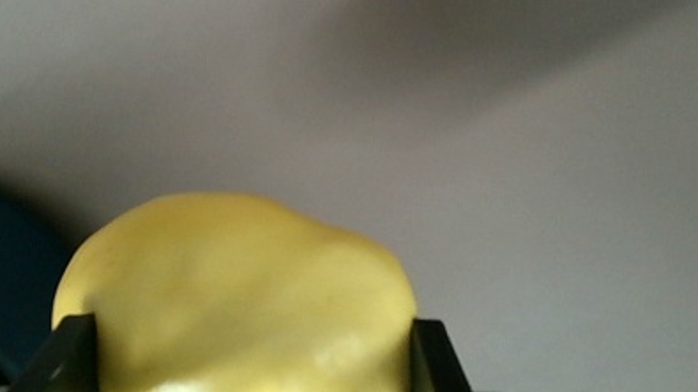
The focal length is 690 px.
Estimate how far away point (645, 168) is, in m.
0.31
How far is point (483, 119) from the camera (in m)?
0.31
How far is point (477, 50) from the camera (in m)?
0.29
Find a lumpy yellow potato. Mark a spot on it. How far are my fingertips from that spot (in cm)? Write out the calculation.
Where the fingertips would meet: pixel (258, 346), depth: about 16.4 cm
Lumpy yellow potato: pixel (253, 320), depth: about 13.9 cm
Ahead = object depth - fingertip depth = 13.9 - 16.4 = -2.5 cm
Right of the fingertips: about 0.1 cm
Down from the fingertips: about -1.5 cm
Straight-line distance = sqrt(ahead^2 + right^2 + down^2) = sqrt((-2.5)^2 + 0.1^2 + (-1.5)^2) = 2.9 cm
